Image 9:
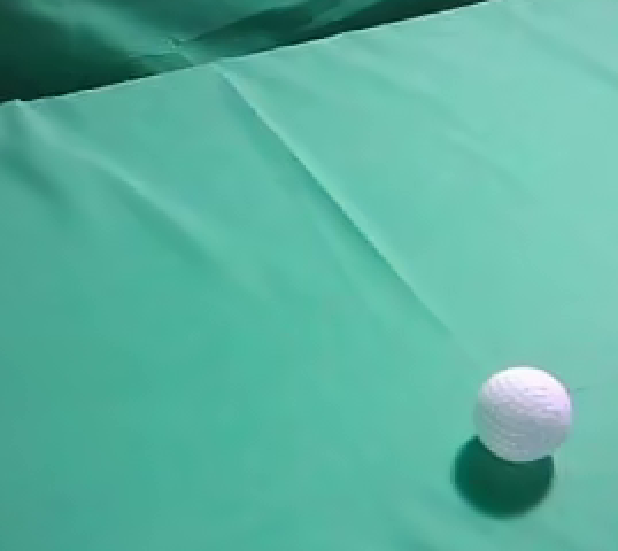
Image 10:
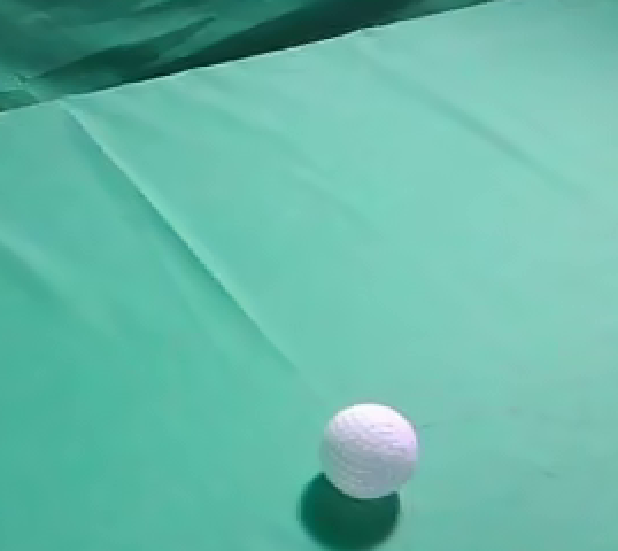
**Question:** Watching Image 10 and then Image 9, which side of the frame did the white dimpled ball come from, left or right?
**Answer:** left

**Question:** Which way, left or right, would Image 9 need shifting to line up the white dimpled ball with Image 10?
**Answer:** left

